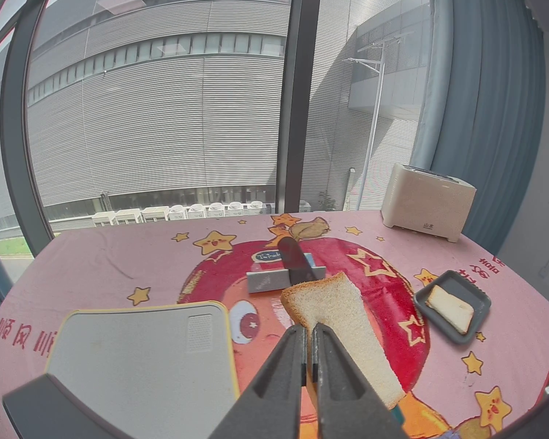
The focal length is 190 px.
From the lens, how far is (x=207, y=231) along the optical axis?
1.352 ft

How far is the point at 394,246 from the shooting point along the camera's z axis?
370 millimetres

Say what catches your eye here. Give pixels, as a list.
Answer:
- cutting board (142, 381)

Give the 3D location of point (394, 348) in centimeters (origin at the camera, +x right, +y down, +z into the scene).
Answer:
(13.9, 15.6, 17.1)

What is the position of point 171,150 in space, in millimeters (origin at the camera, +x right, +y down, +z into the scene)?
(-398, -263, 678)

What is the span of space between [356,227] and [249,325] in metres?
0.35

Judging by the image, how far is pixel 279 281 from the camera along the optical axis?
0.26 meters

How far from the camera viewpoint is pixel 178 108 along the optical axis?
61.4cm

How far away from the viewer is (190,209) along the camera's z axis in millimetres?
795

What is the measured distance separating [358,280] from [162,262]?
33.6cm

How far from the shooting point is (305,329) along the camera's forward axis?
2.87 inches

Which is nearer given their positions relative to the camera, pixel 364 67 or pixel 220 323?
pixel 220 323

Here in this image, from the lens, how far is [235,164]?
0.74 metres

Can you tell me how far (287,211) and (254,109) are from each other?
41.8 centimetres

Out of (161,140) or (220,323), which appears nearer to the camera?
(220,323)

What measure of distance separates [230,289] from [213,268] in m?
0.06

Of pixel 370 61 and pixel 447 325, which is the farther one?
pixel 370 61

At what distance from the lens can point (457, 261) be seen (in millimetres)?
312
